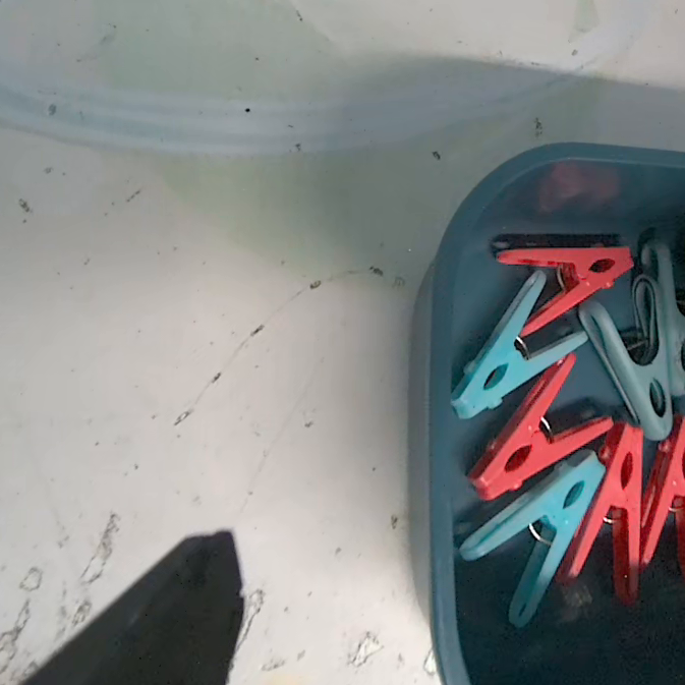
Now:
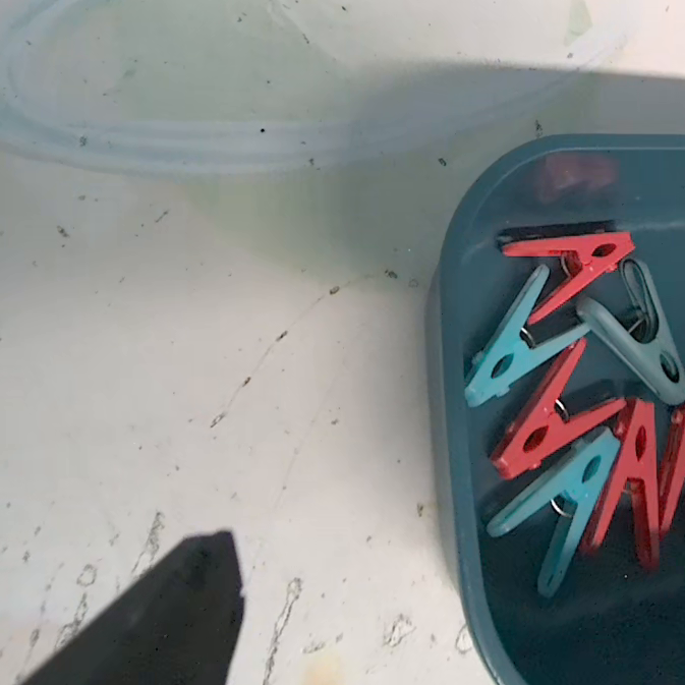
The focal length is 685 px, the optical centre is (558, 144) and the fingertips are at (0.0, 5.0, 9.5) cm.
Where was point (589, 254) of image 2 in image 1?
[586, 268]
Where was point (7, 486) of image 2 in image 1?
out of view
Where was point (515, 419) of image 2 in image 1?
[498, 436]
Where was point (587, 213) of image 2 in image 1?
[587, 225]
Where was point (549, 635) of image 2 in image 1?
[516, 666]
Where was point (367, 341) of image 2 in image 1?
[348, 341]
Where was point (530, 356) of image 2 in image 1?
[523, 369]
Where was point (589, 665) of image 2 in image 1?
out of view
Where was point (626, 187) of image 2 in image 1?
[628, 202]
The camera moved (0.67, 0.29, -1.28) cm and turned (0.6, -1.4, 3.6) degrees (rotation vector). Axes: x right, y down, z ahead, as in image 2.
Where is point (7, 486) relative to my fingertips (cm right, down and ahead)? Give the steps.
Same point in image 1: out of view, so can't triangulate
Estimated depth ≈ 19.6 cm
Right of the camera ≈ -15.8 cm
Down from the camera ≈ 9.1 cm
Offset = (right, down, depth) - fingertips = (-15.8, 9.1, 19.6) - (0.0, 5.0, 9.5) = (-15.8, 4.1, 10.1) cm
Between the fingers? no
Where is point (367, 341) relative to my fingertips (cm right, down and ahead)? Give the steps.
Same point in image 1: (348, 341)
Lens distortion: small
Without the rotation = (348, 341) rotated by (-0.6, 1.4, -3.6) degrees = (378, 360)
Parallax in y = 360 - 341 = 19 px
Pixels from centre = 360 - 144 = 216 px
Depth = (focal length × move down - pixels from centre × move ahead) / parallax = (685 × 0.29 - 216 × (-1.28)) / 19 = (198.65 - (-276.48)) / 19 = 475.13 / 19 = 25.0 cm
Right of the camera ≈ -6.9 cm
Down from the camera ≈ 6.7 cm
Offset = (right, down, depth) - fingertips = (-6.9, 6.7, 25.0) - (0.0, 5.0, 9.5) = (-6.9, 1.7, 15.5) cm
Between the fingers? no
